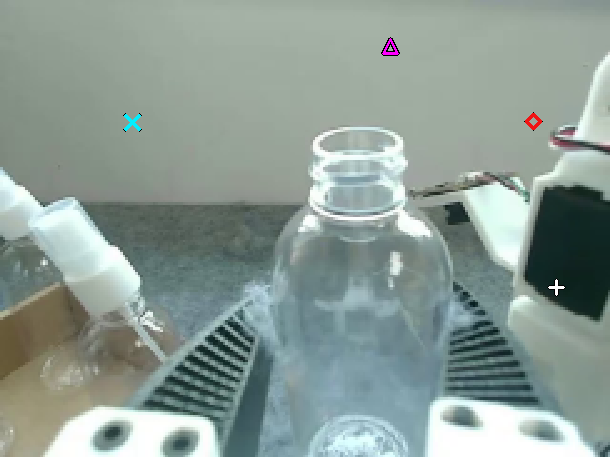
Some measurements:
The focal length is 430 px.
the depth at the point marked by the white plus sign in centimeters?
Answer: ~13.6 centimetres
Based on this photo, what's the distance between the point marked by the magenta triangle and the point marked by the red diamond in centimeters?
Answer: ~17.3 centimetres
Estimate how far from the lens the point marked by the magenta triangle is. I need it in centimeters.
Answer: ~40.4 centimetres
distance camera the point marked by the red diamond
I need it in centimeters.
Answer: ~44.7 centimetres
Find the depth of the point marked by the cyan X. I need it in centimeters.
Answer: ~42.7 centimetres
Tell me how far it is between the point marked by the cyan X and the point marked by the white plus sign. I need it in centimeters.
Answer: ~40.2 centimetres
